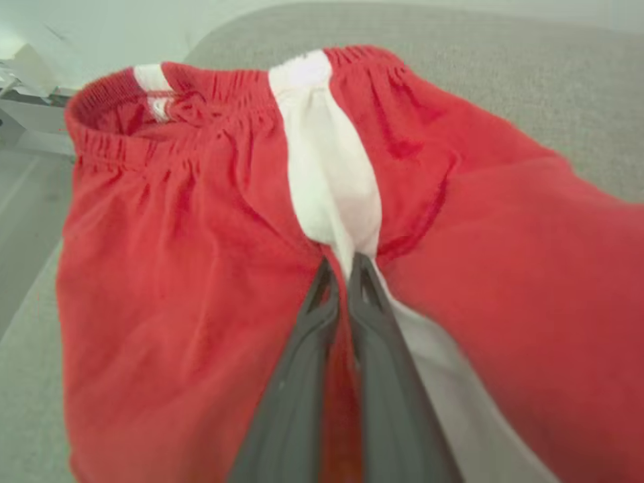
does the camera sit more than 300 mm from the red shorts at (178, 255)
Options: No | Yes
No
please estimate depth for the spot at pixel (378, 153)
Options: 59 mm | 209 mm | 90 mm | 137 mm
137 mm
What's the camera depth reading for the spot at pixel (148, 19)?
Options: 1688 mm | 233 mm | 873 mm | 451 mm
451 mm
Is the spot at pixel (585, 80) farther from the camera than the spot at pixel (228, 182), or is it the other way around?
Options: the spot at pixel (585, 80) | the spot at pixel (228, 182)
the spot at pixel (585, 80)
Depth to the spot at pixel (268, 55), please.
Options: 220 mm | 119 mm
220 mm
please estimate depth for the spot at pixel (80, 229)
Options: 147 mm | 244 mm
147 mm
